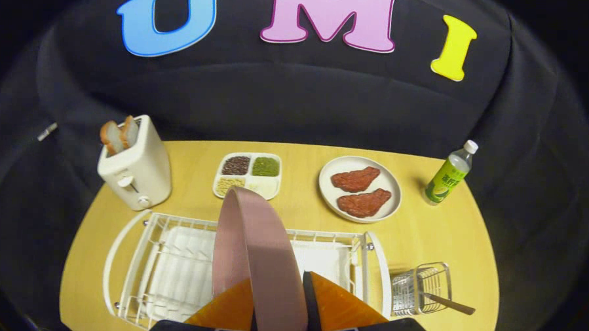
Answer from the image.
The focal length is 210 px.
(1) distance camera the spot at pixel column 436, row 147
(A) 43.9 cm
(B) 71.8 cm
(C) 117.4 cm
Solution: B
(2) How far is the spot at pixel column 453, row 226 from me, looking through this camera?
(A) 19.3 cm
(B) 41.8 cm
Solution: B
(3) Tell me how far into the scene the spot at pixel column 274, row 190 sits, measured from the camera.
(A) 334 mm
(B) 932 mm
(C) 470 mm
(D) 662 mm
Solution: C
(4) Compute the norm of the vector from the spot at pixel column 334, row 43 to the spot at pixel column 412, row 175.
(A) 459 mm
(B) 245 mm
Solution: A
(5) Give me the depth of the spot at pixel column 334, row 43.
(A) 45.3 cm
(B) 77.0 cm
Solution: A
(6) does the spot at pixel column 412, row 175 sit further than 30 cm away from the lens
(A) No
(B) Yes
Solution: B
